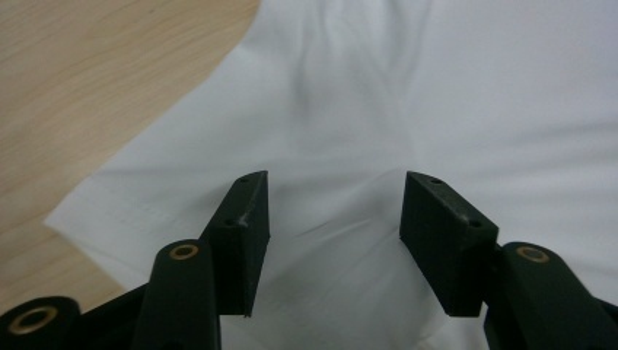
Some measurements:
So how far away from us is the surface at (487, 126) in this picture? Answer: Roughly 12.5 cm.
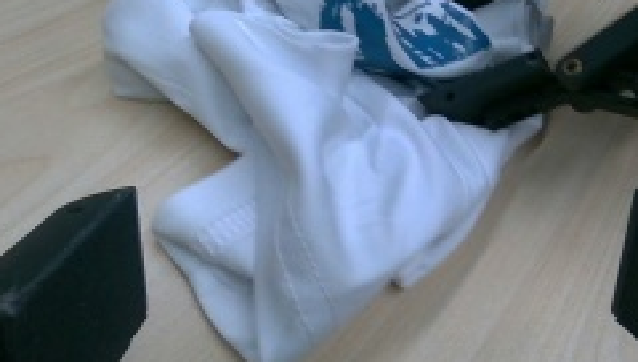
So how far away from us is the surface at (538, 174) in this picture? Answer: Roughly 19.6 cm.
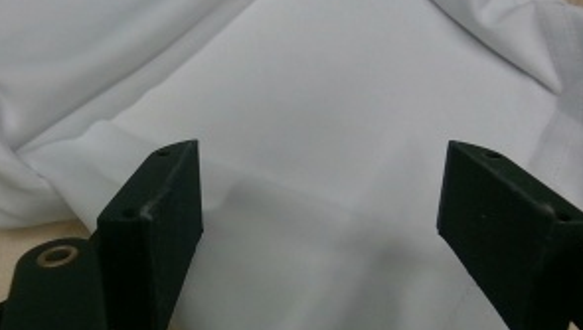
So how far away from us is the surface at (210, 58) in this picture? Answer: Roughly 14.7 cm.
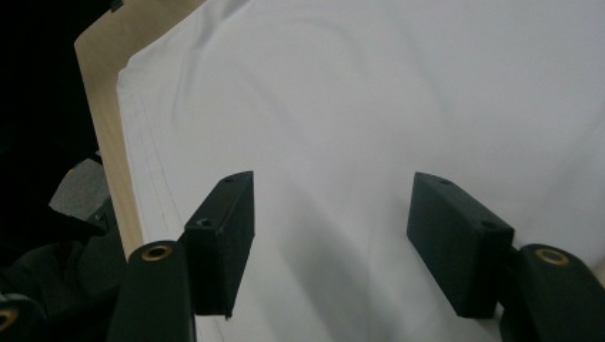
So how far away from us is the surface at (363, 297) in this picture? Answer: Roughly 10.4 cm.
